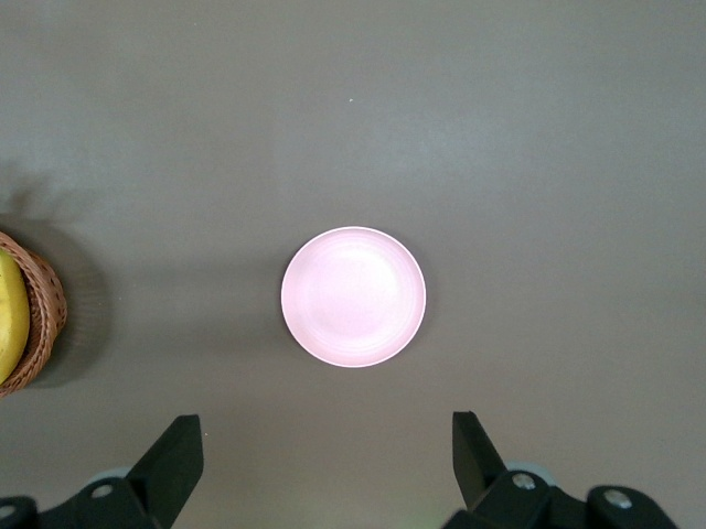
How far from the camera would you say the pink plate at 353,297 is?
A) 29.7 cm
B) 59.7 cm
B) 59.7 cm
Which one is closer up, the surface at 612,513 or the surface at 191,179?
A) the surface at 612,513
B) the surface at 191,179
A) the surface at 612,513
I want to know how far the surface at 487,362 is from the camera.
A) 62.0 cm
B) 110.0 cm
A) 62.0 cm
Can you tell how far the surface at 178,189 is from the camera?
A) 58.7 cm
B) 89.3 cm
A) 58.7 cm
What's the distance to the surface at 415,233 from the camera position?
A) 116.1 cm
B) 59.3 cm
B) 59.3 cm
how far away is the surface at 444,290 from the camera in this shot
A) 102.8 cm
B) 35.6 cm
C) 60.5 cm
D) 174.7 cm
C) 60.5 cm
